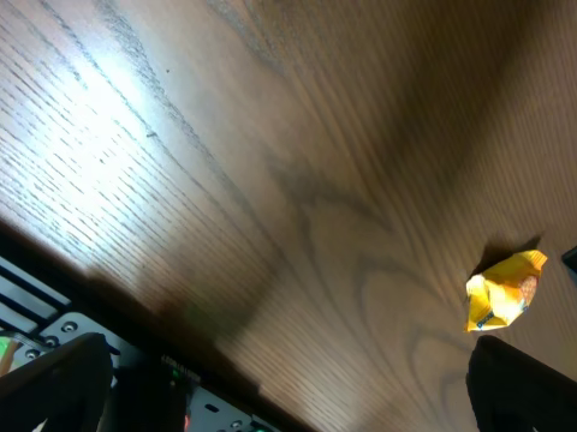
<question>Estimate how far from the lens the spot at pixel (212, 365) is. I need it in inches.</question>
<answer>roughly 13.9 in</answer>
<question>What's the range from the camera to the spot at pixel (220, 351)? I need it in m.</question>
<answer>roughly 0.347 m</answer>
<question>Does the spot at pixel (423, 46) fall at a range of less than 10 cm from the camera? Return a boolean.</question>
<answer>false</answer>
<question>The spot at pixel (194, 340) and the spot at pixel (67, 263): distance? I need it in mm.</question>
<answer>roughly 121 mm</answer>
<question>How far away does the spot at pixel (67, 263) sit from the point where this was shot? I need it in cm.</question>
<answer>roughly 27.4 cm</answer>
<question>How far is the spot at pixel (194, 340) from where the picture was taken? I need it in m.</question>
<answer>roughly 0.334 m</answer>
